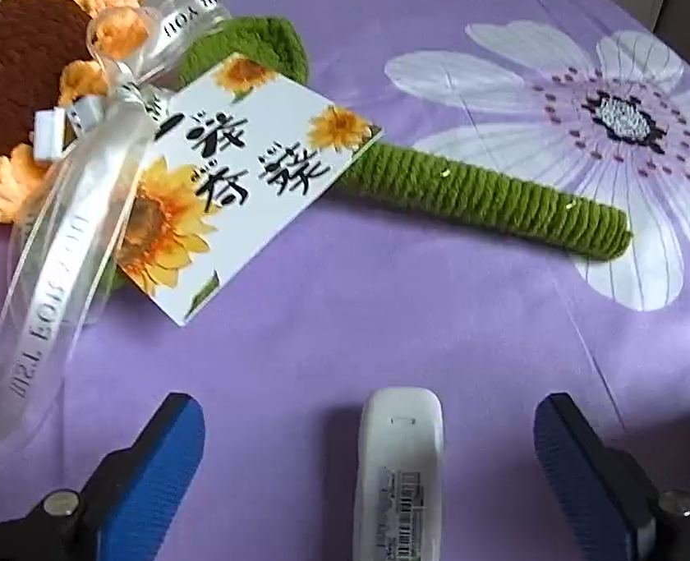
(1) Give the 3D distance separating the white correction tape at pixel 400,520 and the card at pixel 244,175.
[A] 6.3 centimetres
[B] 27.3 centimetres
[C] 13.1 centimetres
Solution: [C] 13.1 centimetres
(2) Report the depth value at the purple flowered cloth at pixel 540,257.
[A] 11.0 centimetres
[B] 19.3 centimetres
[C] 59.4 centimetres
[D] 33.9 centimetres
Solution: [B] 19.3 centimetres
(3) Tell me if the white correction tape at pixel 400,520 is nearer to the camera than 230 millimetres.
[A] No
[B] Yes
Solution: [B] Yes
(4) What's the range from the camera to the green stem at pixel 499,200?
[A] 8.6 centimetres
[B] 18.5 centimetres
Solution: [B] 18.5 centimetres
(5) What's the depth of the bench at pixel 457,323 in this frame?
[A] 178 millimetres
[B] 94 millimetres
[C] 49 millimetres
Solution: [A] 178 millimetres
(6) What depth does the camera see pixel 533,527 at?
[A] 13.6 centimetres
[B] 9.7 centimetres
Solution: [A] 13.6 centimetres
